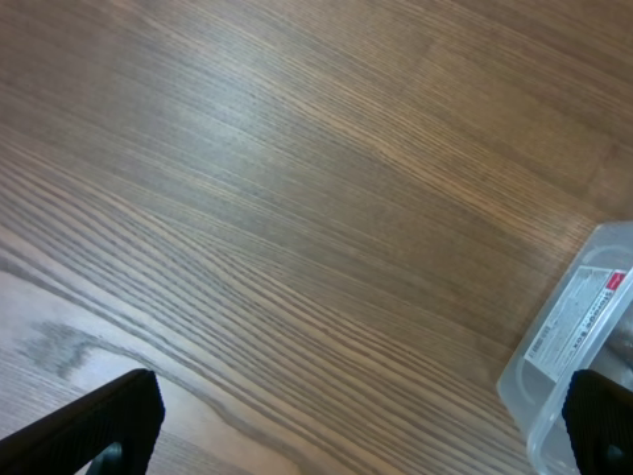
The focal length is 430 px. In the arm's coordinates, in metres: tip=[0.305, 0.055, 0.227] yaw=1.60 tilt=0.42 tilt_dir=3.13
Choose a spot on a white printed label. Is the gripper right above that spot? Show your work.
White printed label: at (594, 284)
Where the gripper would land: (360, 270)
Gap right in the image ≈ 0.156 m
Gap up in the image ≈ -0.003 m
Image right, in the arm's axes = (cos(yaw), sin(yaw)) = (cos(1.60), sin(1.60)) = (-0.029, 1.000)
Image up, in the arm's axes = (-sin(yaw), cos(yaw)) = (-1.000, -0.029)
Move = gap right × image right + gap up × image up = 0.156 × (-0.029, 1.000) + (-0.003) × (-1.000, -0.029) = (-0.002, 0.156) m
New position = tip + move = (0.305, 0.055) + (-0.002, 0.156) = (0.303, 0.211) m
Length of the move = √((-0.002)² + 0.156²) = 0.156 m
Lined up (within 0.02 m)? 0.156 ≥ 0.02, so no
